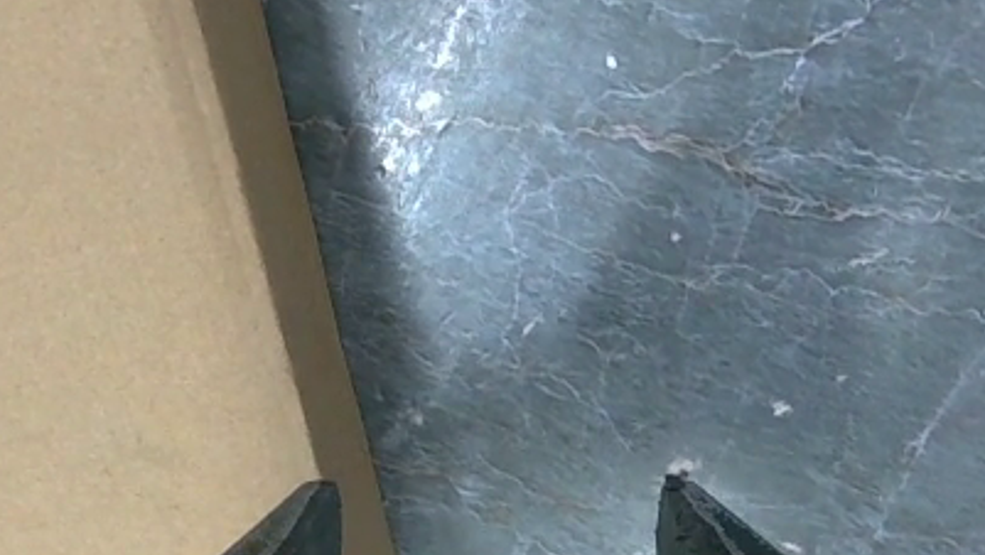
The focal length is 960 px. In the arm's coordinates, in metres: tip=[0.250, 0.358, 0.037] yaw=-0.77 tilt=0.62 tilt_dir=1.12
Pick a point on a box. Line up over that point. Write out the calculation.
Box: at (40, 359)
Going straight down, the gripper lands at: (530, 448)
Gap right in the image ≈ -0.073 m
Gap up in the image ≈ 0.021 m
Image right, in the arm's axes = (cos(yaw), sin(yaw)) = (cos(-0.77), sin(-0.77)) = (0.718, -0.696)
Image up, in the arm's axes = (-sin(yaw), cos(yaw)) = (0.696, 0.718)
Move = gap right * image right + gap up * image up = -0.073 * (0.718, -0.696) + 0.021 * (0.696, 0.718) = (-0.038, 0.066) m
New position = tip + move = (0.250, 0.358) + (-0.038, 0.066) = (0.212, 0.424) m
Length of the move = sqrt((-0.038)^2 + 0.066^2) = 0.076 m
Lined up before moving (within 0.02 m)? 0.076 >= 0.02, so no
